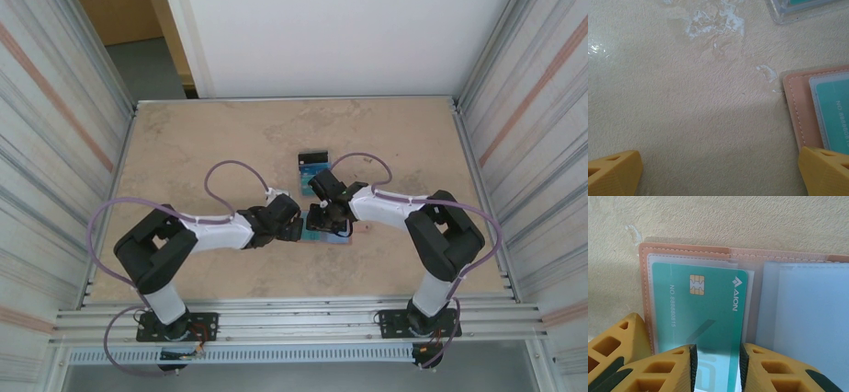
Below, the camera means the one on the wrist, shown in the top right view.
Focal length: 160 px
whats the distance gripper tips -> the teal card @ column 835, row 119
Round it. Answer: 7 centimeters
